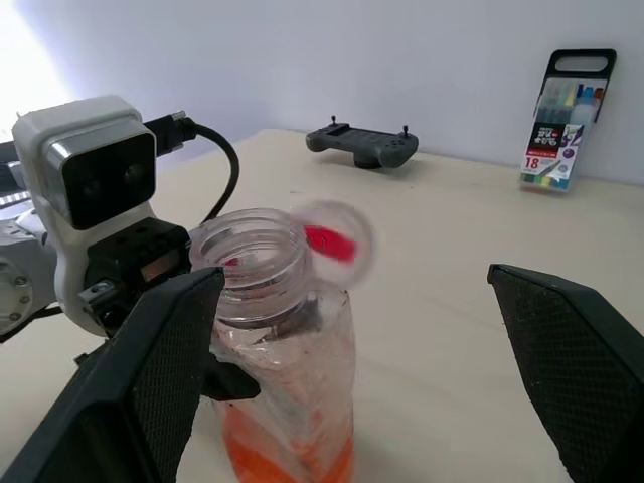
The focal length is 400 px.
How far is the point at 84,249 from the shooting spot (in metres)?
0.179

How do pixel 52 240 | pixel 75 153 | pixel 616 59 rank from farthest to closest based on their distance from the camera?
1. pixel 616 59
2. pixel 52 240
3. pixel 75 153

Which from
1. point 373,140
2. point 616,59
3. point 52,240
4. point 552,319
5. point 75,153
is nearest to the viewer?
point 552,319

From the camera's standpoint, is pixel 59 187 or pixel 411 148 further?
pixel 411 148

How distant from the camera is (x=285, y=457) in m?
0.173

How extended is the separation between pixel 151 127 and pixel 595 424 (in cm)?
19.2

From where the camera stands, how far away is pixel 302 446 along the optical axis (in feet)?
0.542

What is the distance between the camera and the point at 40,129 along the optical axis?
0.467 feet

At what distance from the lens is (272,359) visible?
132 mm

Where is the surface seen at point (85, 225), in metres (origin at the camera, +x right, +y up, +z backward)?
(-0.099, 0.006, -0.168)

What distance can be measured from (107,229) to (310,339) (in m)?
0.114

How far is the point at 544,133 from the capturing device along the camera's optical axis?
1.815ft

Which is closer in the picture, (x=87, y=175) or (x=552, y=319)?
(x=552, y=319)

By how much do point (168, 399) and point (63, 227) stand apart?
0.450 ft

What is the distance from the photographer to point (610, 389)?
0.203 feet

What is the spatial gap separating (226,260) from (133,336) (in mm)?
63

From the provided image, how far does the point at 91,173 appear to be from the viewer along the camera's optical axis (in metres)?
0.153

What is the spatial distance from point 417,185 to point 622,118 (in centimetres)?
28.7

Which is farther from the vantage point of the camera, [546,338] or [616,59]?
[616,59]

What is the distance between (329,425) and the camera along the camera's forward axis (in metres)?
0.168

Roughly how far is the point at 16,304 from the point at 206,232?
6.67 inches

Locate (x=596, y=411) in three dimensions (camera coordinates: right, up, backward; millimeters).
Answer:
(46, -28, -65)

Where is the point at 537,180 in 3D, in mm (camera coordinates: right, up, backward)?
(316, 86, -562)
